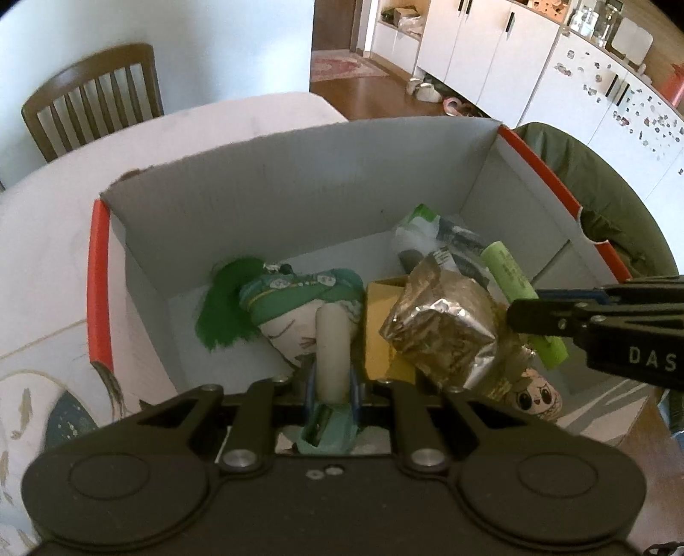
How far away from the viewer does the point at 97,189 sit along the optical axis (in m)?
0.27

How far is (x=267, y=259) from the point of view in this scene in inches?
9.16

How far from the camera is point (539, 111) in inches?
49.14

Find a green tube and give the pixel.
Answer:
(507, 270)

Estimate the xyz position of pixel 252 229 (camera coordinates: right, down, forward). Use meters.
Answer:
(-0.056, -0.041, 0.203)

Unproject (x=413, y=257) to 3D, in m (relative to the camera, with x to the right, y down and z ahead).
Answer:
(0.052, -0.023, 0.210)

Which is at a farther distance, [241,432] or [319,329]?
[319,329]

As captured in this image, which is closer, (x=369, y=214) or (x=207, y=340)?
(x=207, y=340)

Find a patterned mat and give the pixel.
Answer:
(39,411)

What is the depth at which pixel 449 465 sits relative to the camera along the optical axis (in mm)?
56

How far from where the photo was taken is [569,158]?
40.1 cm

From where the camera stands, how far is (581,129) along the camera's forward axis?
1.07 m

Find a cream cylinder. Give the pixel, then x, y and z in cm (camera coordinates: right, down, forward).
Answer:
(331, 347), at (-0.2, 2.7, 15.4)

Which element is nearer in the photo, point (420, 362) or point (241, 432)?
point (241, 432)

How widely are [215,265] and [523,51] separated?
6.269 feet

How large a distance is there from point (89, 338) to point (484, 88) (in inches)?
84.22

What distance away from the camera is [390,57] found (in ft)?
6.85

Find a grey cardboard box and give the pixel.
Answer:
(299, 180)

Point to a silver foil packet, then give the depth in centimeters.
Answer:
(445, 325), 14.7 centimeters

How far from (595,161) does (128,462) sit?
63.5cm

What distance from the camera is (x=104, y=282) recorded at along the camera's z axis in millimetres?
110

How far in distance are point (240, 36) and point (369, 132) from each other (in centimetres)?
100.8

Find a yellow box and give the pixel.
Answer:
(378, 317)
